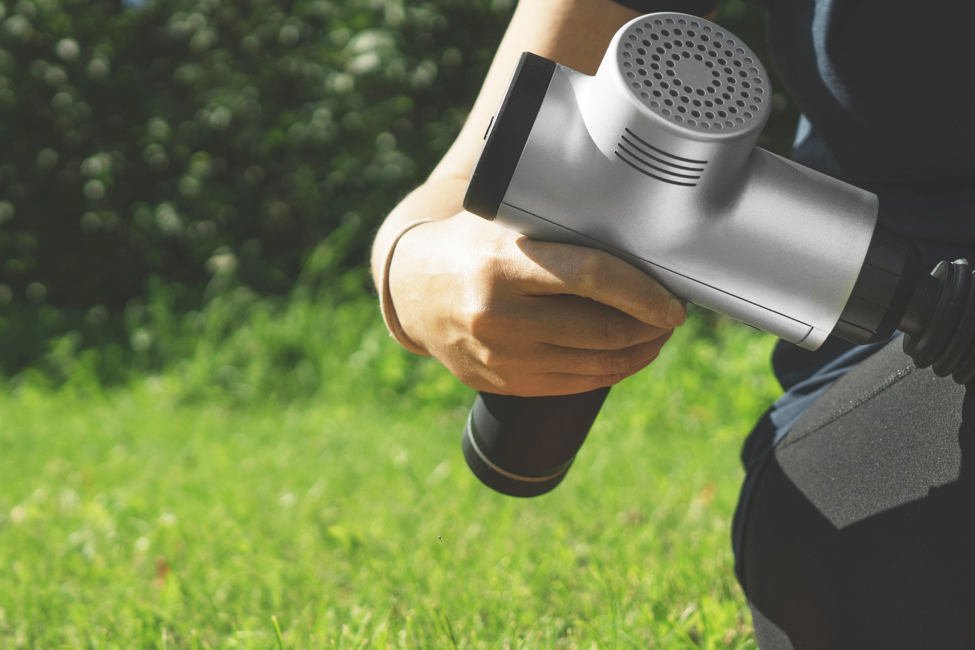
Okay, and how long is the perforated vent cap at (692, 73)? Probably 0.064 meters.
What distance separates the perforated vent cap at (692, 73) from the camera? It's roughly 0.566 meters from the lens.
